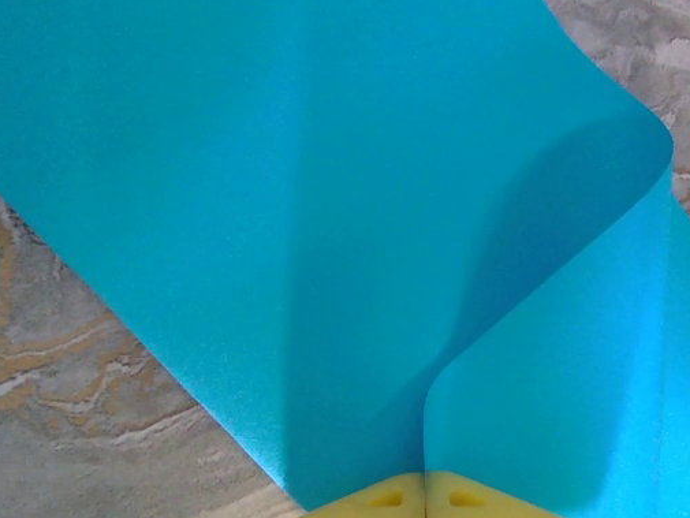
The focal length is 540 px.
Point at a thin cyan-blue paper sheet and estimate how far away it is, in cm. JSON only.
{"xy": [390, 226], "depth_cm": 9.4}
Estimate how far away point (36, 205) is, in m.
0.077
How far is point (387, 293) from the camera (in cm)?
9.3
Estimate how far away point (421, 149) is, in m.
0.096
